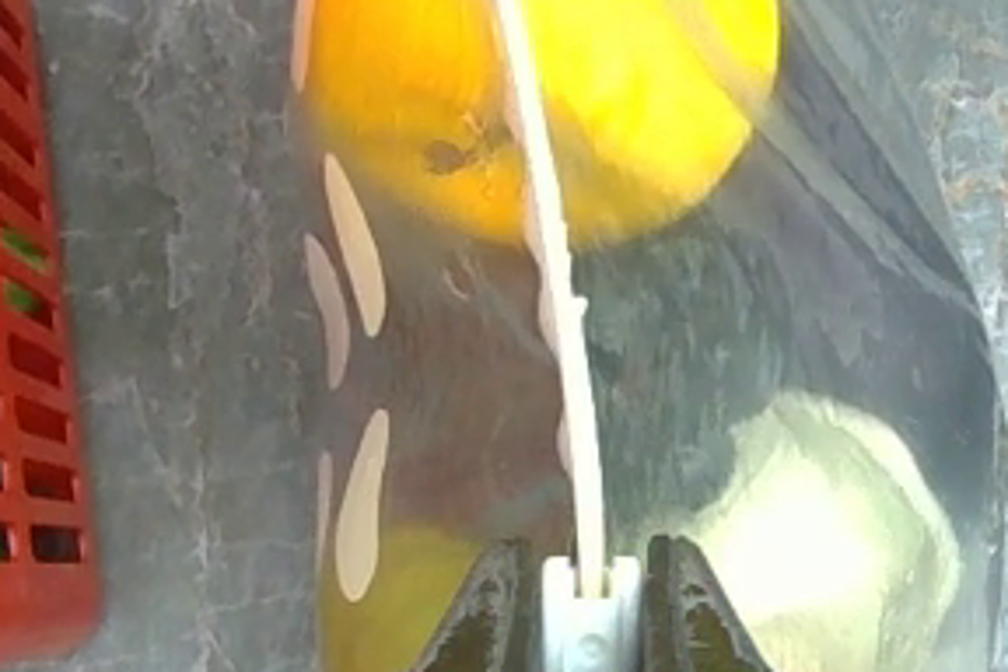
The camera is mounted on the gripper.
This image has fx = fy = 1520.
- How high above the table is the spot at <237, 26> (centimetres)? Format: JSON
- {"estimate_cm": 0.0}
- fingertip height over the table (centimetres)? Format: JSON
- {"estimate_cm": 22.7}
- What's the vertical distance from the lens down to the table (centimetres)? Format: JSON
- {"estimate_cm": 37.7}
